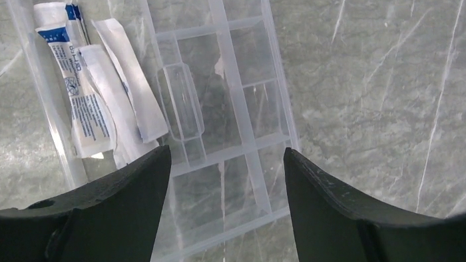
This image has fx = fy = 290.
quick check: the white packet at (151,123) left or right of the tool tip
(A) left
(B) right
A
How far does the TCP still need to travel forward to reach the level of the white packet at (151,123)?
(A) 39 mm
(B) 24 mm
(C) 15 mm
(D) 9 mm
A
